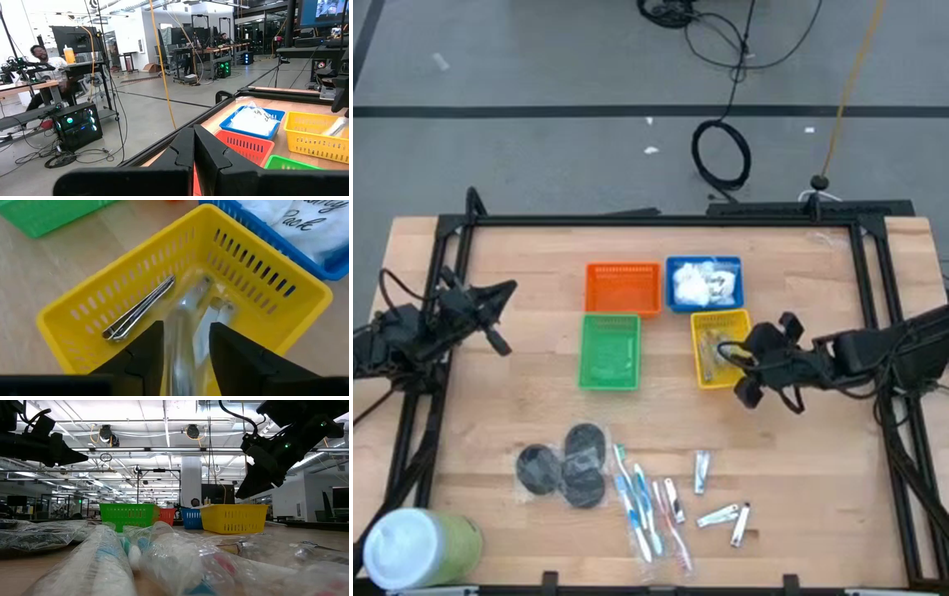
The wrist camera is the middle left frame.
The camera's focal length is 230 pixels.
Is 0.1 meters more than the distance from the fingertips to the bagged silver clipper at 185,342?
Yes

